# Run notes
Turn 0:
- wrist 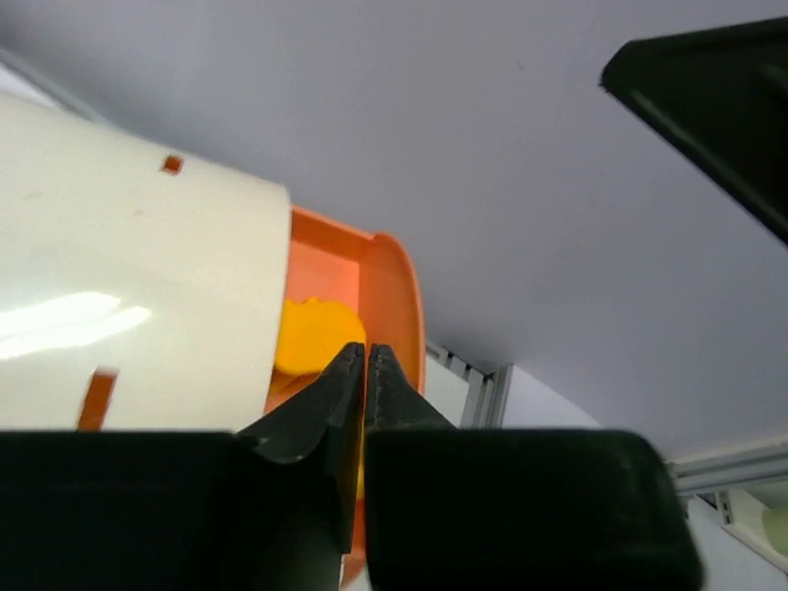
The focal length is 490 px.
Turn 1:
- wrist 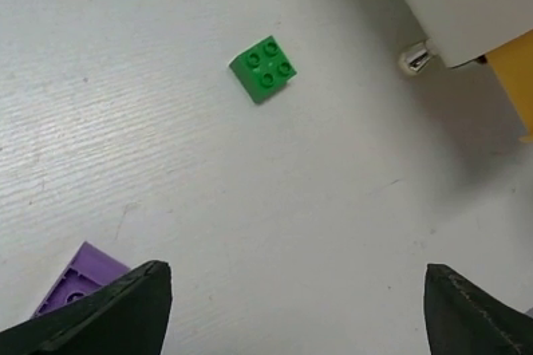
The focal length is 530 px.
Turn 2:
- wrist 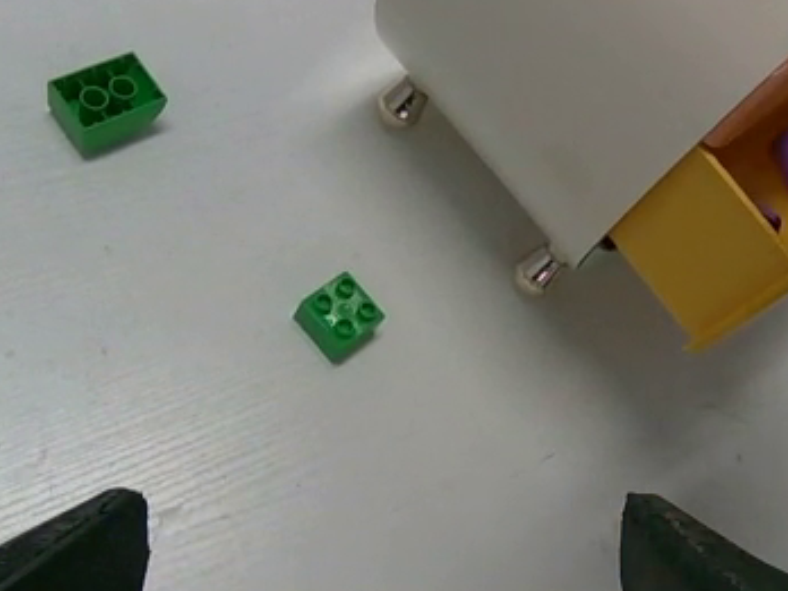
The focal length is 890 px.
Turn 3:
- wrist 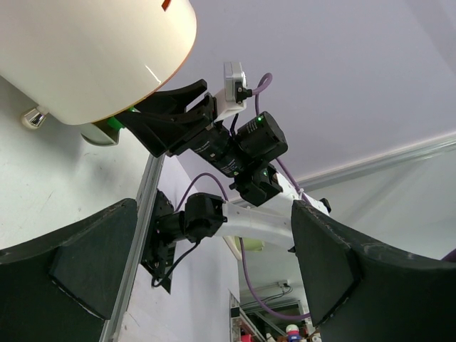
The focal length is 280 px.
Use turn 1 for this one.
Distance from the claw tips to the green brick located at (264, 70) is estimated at 23.9 cm.
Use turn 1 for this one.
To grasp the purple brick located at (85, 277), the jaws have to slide left.
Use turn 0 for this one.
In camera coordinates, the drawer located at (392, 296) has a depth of 28.1 cm.
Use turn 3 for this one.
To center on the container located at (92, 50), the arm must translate left.
